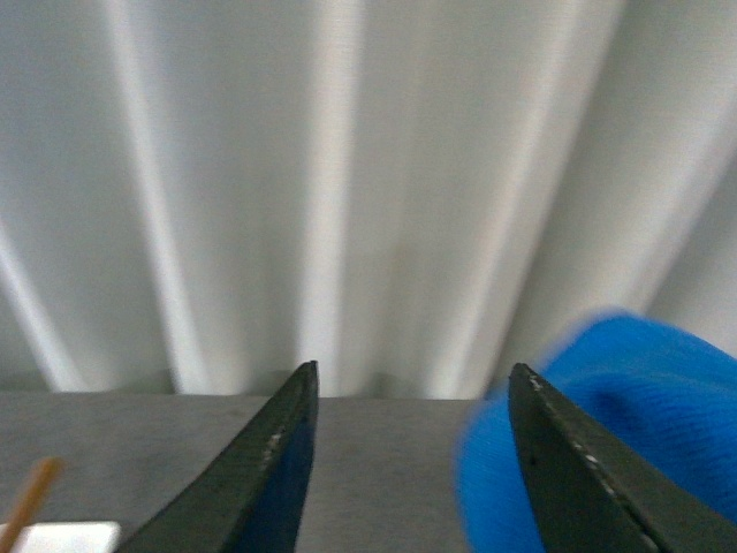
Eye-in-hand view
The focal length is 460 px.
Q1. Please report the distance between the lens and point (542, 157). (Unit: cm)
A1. roughly 38.1cm

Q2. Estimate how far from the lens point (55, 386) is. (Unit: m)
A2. roughly 0.530m

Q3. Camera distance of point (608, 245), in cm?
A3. roughly 45.4cm

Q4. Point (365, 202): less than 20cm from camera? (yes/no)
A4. no

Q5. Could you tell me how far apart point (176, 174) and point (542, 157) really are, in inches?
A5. roughly 11.9in

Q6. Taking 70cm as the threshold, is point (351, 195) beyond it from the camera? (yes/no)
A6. no

